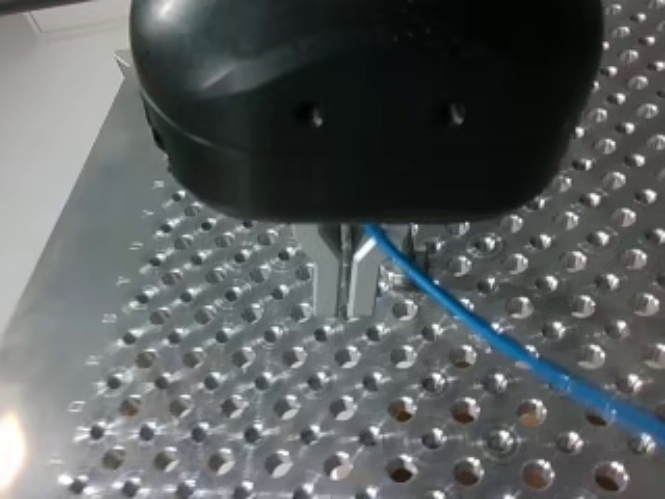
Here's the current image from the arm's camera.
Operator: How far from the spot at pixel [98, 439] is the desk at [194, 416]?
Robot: About 36 millimeters, straight-line.
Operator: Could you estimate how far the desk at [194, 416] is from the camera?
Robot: Approximately 223 millimeters.
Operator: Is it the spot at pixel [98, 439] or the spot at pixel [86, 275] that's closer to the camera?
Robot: That would be the spot at pixel [98, 439].
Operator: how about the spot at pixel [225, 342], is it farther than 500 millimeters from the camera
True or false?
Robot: False
